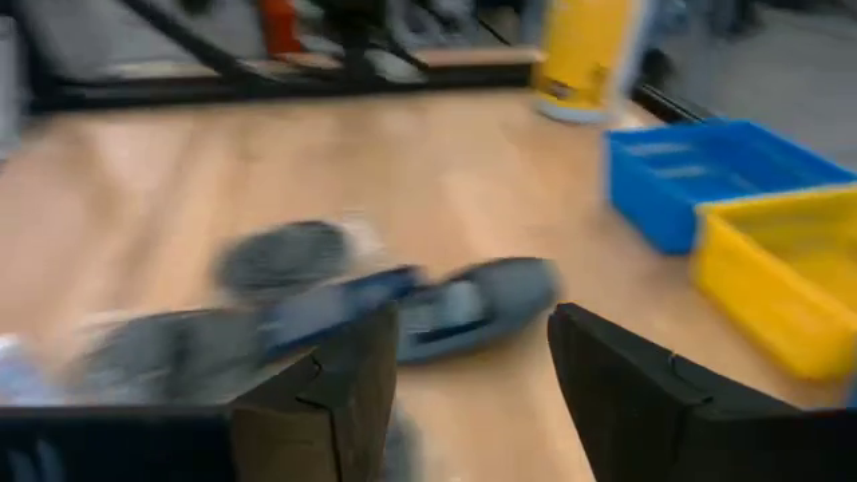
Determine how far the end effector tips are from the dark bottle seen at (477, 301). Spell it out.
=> five inches
